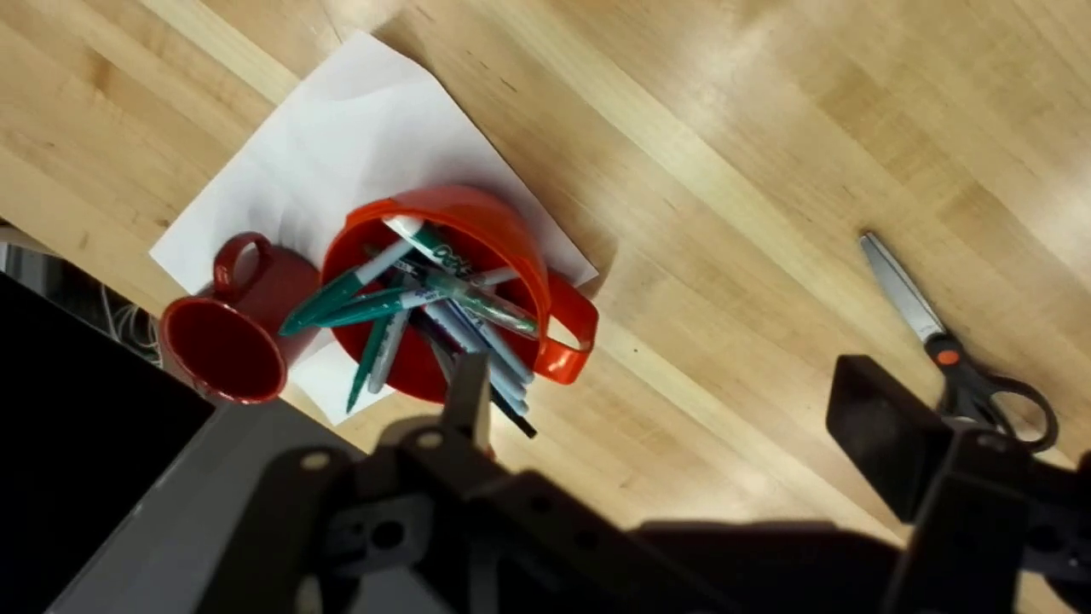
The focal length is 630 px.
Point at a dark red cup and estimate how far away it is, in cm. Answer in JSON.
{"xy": [228, 355], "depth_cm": 46.6}
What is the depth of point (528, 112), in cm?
36.3
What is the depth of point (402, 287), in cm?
38.2
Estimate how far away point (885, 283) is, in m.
0.373
